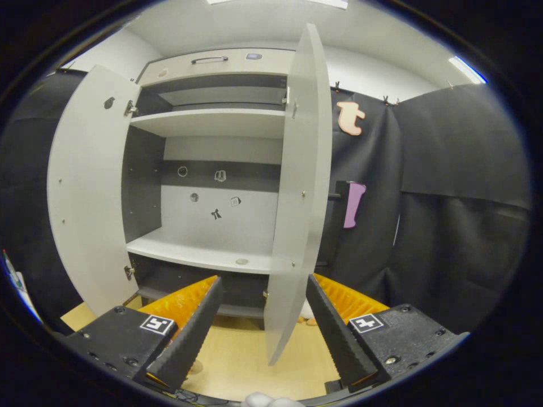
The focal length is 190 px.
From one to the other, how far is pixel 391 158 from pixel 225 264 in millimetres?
1147

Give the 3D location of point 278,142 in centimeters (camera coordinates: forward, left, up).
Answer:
(65.9, -2.9, 26.3)

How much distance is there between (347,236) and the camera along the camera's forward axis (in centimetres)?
103.2

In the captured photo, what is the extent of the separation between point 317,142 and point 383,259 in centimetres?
123.2

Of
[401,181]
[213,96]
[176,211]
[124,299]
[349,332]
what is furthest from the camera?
[401,181]

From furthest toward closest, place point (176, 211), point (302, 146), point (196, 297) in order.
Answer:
point (176, 211) → point (302, 146) → point (196, 297)

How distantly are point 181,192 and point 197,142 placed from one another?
246mm

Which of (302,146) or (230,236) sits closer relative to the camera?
(302,146)

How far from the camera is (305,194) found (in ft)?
0.675

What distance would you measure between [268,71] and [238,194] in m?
0.509

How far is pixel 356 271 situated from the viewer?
1.055 m

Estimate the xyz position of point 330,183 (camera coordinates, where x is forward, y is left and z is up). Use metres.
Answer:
(0.998, -0.339, 0.127)

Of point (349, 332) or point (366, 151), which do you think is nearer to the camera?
point (349, 332)

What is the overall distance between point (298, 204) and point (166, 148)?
69.9cm

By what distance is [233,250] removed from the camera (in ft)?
2.059

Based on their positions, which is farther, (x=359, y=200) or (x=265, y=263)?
(x=359, y=200)

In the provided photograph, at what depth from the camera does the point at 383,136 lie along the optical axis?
94.2 centimetres

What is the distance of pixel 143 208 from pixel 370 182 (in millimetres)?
1166

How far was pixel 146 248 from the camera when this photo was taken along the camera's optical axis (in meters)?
0.463

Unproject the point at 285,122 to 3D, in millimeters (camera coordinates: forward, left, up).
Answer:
(403, -36, 224)

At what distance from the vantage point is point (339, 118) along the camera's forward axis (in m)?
0.953

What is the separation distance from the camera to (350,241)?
1.035 meters

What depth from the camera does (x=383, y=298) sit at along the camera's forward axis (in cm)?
97.3
